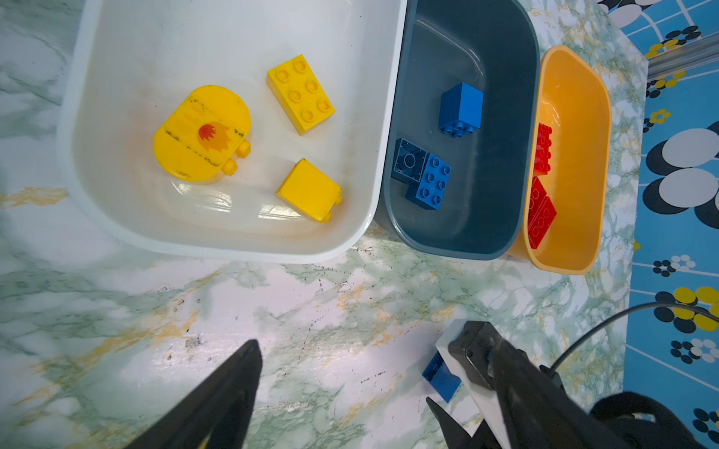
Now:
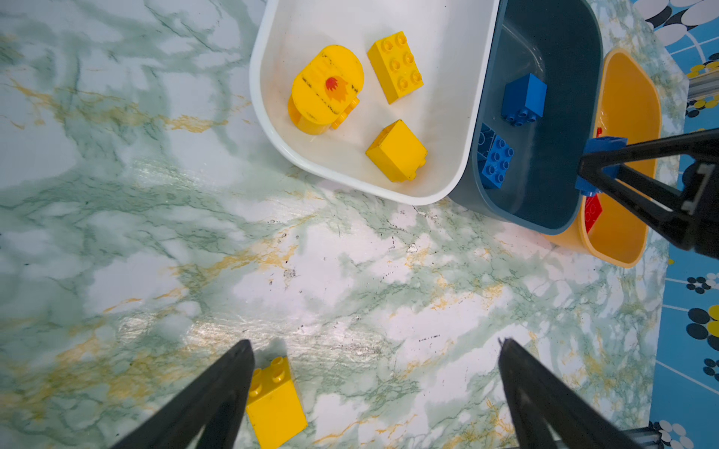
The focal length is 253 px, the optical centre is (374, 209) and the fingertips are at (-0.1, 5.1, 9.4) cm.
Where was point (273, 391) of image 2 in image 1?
out of view
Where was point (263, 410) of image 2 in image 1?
out of view
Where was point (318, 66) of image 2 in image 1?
[186, 114]
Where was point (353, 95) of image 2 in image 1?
[238, 140]
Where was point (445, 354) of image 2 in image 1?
[393, 390]
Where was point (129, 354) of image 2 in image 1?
out of view
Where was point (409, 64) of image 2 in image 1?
[313, 92]
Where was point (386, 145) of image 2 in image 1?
[287, 190]
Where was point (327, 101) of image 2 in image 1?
[203, 153]
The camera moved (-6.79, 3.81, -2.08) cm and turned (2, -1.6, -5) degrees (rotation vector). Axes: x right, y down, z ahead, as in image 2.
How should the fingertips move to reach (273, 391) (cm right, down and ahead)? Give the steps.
In image 1: out of view, so can't triangulate
Depth ≈ 17.7 cm
Right of the camera ≈ -7.1 cm
Down from the camera ≈ 12.0 cm
From the fingertips = (right, down, depth) − fingertips = (-7.1, 12.0, 17.7) − (-0.1, 5.1, 9.4) = (-7.0, 6.9, 8.3) cm
Would closing now pinch that exact spot? no
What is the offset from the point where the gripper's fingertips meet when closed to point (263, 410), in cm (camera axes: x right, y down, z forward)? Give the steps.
In image 1: out of view, so can't triangulate
Depth ≈ 17.5 cm
Right of the camera ≈ -7.7 cm
Down from the camera ≈ 13.1 cm
From the fingertips = (right, down, depth) − fingertips = (-7.7, 13.1, 17.5) − (-0.1, 5.1, 9.4) = (-7.6, 8.0, 8.1) cm
Would closing now pinch that exact spot? no
